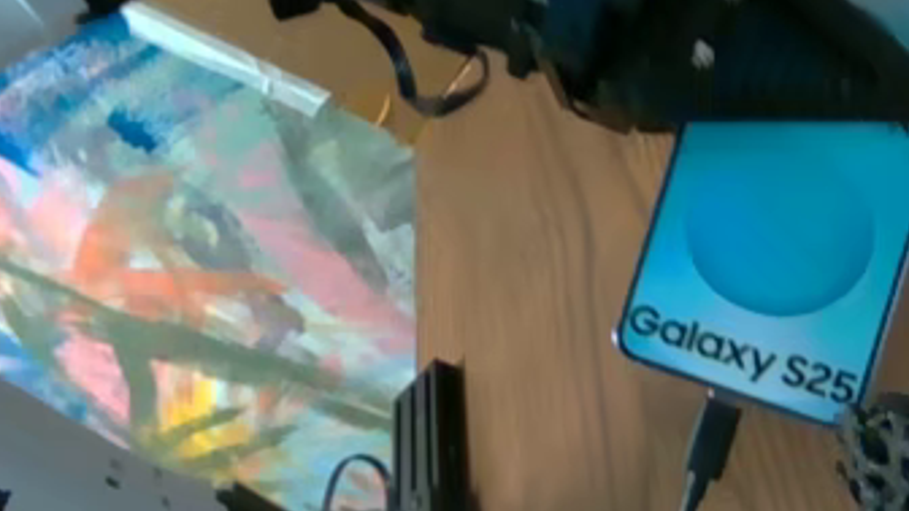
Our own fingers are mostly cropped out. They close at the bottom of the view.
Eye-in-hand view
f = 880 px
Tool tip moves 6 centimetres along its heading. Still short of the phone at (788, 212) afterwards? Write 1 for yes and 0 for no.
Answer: 1
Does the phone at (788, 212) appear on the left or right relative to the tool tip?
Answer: right
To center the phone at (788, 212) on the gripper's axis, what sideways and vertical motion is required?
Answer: 11.5 centimetres right and 4.3 centimetres down
